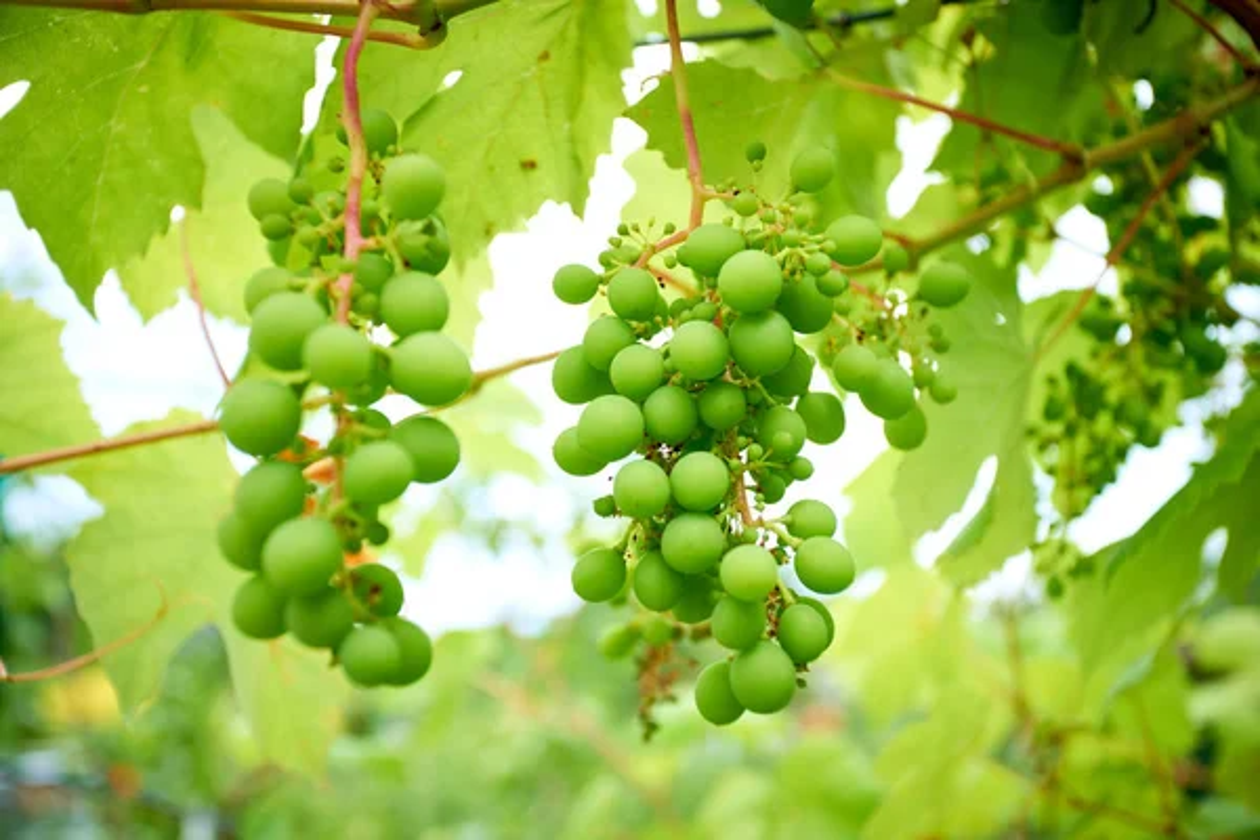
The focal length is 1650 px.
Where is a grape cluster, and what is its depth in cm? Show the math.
Pixel: (345, 376)
Opposite edges: (320, 645), (370, 112)
Apparent size = √((370 - 320)² + (645 - 112)²) = 535 px
Actual size ≈ 9.3 cm
Distance from the camera = focal length × actual size / apparent size = 1650 × 9.3 / 535 = 28.7 cm
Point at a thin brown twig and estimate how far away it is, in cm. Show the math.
Pixel: (1122, 244)
Opposite edges: (1036, 360), (1195, 143)
Apparent size = √((1195 - 1036)² + (360 - 143)²) = 269 px
Actual size ≈ 7.1 cm
Distance from the camera = focal length × actual size / apparent size = 1650 × 7.1 / 269 = 43.6 cm
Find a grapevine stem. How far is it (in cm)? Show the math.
Pixel: (956, 114)
Opposite edges: (826, 74), (1082, 154)
Apparent size = √((1082 - 826)² + (154 - 74)²) = 268 px
Actual size ≈ 6.8 cm
Distance from the camera = focal length × actual size / apparent size = 1650 × 6.8 / 268 = 41.9 cm
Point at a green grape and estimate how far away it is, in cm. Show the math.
Pixel: (259, 416)
Opposite edges: (219, 412), (301, 421)
Apparent size = √((301 - 219)² + (421 - 412)²) = 82 px
Actual size ≈ 1.4 cm
Distance from the camera = focal length × actual size / apparent size = 1650 × 1.4 / 82 = 28.2 cm
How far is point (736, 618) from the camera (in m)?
0.29
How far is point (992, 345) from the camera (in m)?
0.45
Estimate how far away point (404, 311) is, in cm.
28.7
